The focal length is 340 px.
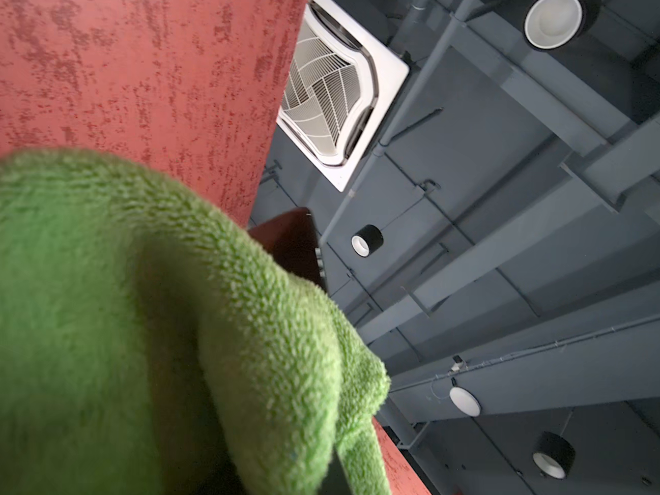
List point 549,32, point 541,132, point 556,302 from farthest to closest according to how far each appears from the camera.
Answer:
1. point 556,302
2. point 541,132
3. point 549,32

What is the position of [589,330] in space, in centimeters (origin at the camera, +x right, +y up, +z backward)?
(138.1, -41.1, -208.0)

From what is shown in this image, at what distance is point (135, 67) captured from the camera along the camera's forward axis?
1.079 ft

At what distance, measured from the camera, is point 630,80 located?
1706 millimetres

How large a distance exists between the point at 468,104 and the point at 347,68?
962mm

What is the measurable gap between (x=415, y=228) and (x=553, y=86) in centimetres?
162.4

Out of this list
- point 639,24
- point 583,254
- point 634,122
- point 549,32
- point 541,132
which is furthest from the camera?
point 583,254

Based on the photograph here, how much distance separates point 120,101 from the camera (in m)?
0.346

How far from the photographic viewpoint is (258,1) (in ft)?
1.250

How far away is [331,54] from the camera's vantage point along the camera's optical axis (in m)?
1.842

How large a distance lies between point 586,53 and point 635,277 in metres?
1.283

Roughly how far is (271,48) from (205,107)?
0.121m

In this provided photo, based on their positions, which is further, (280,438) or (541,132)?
(541,132)

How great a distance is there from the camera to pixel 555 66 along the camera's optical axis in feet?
5.178

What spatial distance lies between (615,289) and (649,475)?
1474 mm

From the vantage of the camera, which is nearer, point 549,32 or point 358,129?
point 549,32

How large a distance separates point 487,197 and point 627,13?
1.147m

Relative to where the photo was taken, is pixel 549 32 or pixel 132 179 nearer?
pixel 132 179

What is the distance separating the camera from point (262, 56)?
1.493 ft

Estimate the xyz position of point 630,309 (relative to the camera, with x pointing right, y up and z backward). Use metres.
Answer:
(1.511, -0.287, -1.984)

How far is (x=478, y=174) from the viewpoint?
2555mm

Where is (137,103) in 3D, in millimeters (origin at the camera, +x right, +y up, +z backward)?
(-224, 157, -363)

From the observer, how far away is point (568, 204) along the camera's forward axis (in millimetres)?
1727
